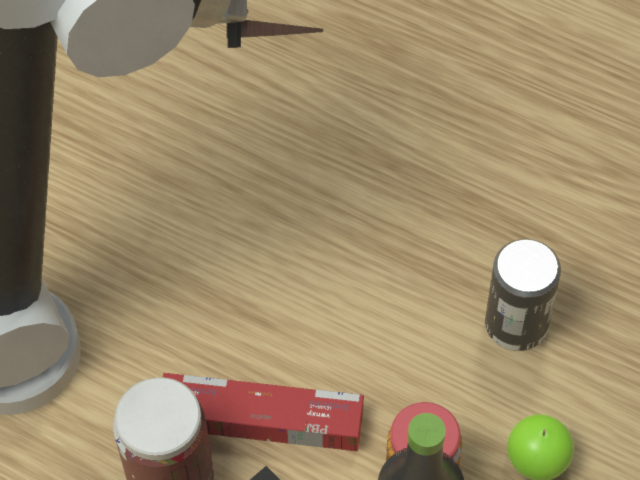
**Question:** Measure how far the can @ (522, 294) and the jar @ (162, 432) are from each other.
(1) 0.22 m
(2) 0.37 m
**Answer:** 2

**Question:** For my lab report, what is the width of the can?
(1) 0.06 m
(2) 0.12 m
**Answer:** 1

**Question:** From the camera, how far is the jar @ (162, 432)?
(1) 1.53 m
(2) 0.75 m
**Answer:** 1

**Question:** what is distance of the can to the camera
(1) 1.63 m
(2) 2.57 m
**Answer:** 1

